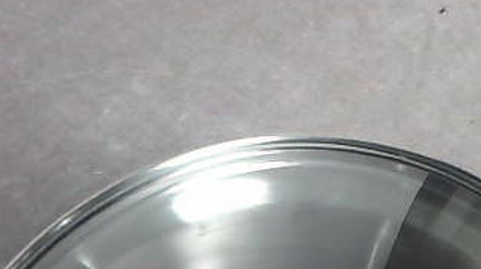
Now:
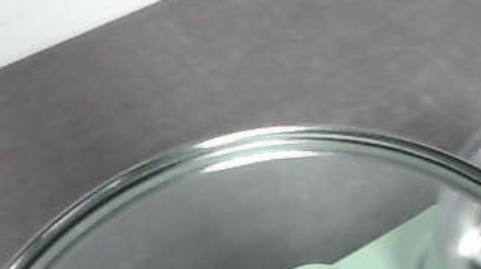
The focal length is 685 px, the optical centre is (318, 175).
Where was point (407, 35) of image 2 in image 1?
[86, 54]
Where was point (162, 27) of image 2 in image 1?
out of view
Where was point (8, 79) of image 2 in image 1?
out of view
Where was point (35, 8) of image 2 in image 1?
out of view
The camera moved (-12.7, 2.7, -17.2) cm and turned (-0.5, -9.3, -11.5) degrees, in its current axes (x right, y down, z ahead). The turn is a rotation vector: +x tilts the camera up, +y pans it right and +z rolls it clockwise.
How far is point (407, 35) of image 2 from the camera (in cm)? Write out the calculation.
In image 1: (86, 54)
Lens distortion: small
Without the rotation = (86, 54) rotated by (0.5, 9.3, 11.5) degrees = (231, 21)
Disparity in x = 231 − 407 = -176 px
Pixels from centre = 231 − 318 = -87 px
Depth = (focal length × move right − pixels from centre × move ahead) ÷ disparity = (685 × (-12.7) − (-87) × (-17.2)) ÷ (-176) = (-8699.5 − 1496.4) ÷ (-176) = -10195.9 ÷ (-176) = 57.9 cm
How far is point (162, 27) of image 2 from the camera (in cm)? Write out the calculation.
In image 1: out of view, so can't triangulate
Estimated depth ≈ 58.3 cm
